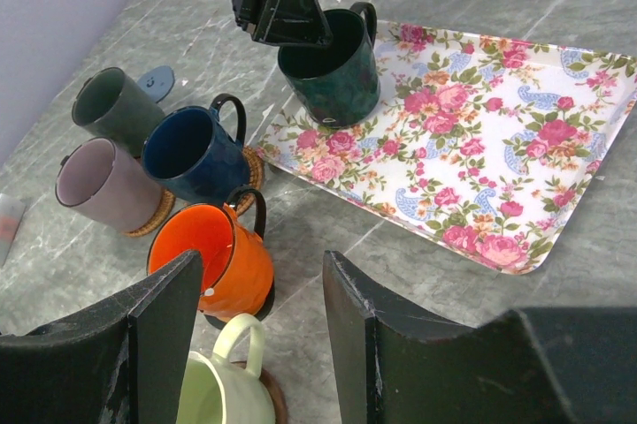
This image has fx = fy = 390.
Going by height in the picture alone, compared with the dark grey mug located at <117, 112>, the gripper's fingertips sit lower.
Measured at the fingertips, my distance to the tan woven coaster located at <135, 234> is 0.37 meters.
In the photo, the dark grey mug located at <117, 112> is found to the left of the gripper.
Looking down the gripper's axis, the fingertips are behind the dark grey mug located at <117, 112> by 0.30 meters.
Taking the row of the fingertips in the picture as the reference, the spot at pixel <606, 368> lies below it.
